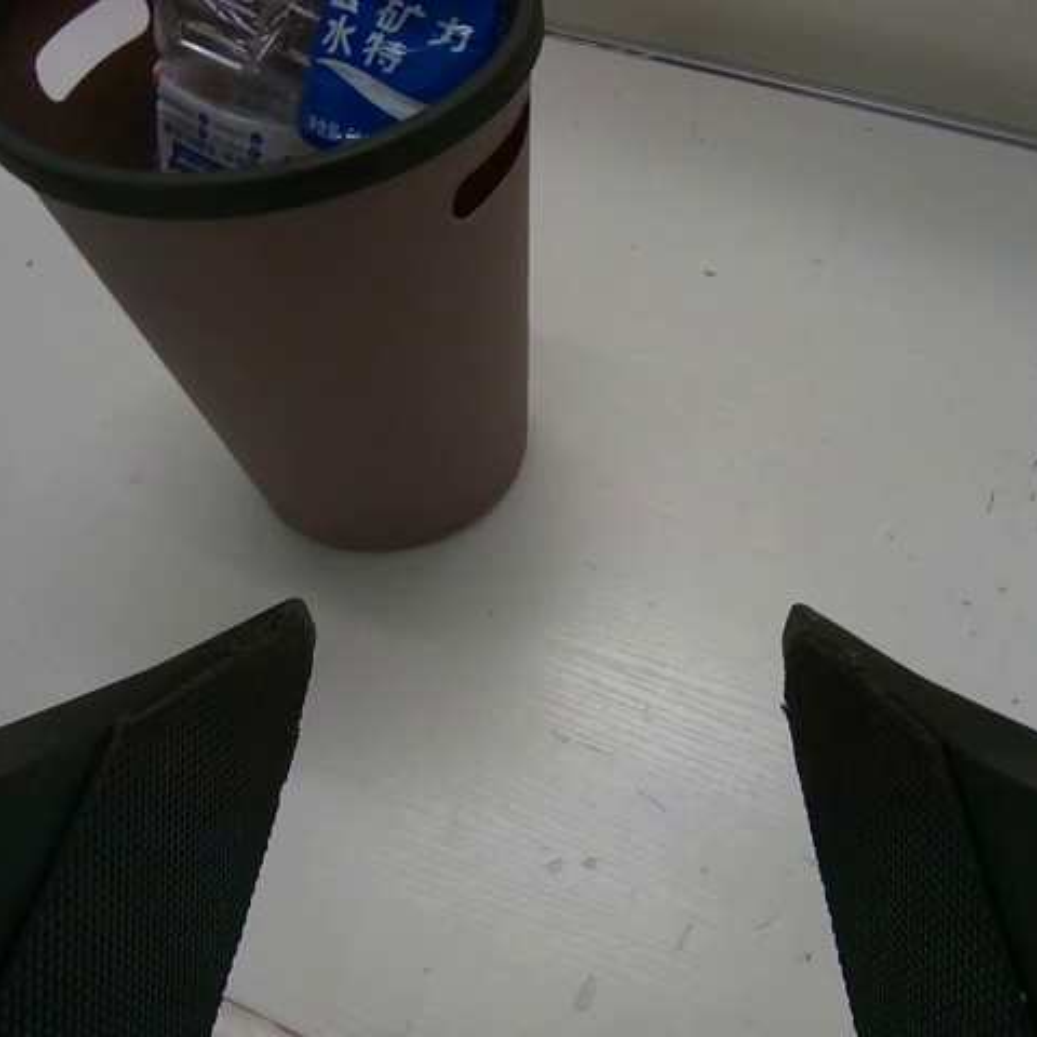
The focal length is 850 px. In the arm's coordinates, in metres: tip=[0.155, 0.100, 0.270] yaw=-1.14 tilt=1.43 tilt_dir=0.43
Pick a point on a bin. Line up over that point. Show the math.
Bin: at (333, 346)
Where the gripper would land: (571, 873)
Offset right in the picture ≈ -0.084 m
Offset up in the picture ≈ 0.146 m
Picture right, in the arm's axes = (cos(yaw), sin(yaw)) = (cos(-1.14), sin(-1.14)) = (0.418, -0.909)
Picture up, in the arm's axes = (-sin(yaw), cos(yaw)) = (0.909, 0.418)
Move = offset right × picture right + offset up × picture up = -0.084 × (0.418, -0.909) + 0.146 × (0.909, 0.418) = (0.098, 0.137) m
Target = tip + move = (0.155, 0.100) + (0.098, 0.137) = (0.253, 0.237) m
Distance to move = √(0.098² + 0.137²) = 0.168 m
Lined up already (within 0.02 m)? 0.168 ≥ 0.02, so no
